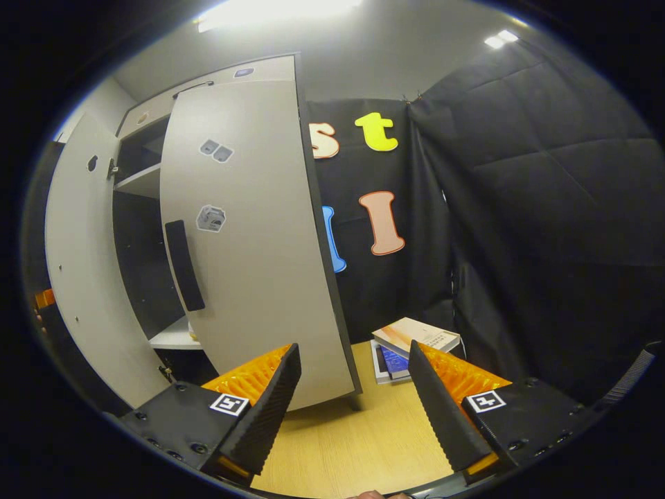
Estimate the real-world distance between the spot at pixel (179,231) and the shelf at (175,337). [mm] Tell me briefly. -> Best guess: 332 mm.
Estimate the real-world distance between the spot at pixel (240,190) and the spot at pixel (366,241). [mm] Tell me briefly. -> Best guess: 669 mm.
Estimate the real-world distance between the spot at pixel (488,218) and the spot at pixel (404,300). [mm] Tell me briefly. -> Best guess: 578 mm.
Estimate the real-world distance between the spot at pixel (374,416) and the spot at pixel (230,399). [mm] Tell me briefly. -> Best guess: 542 mm.
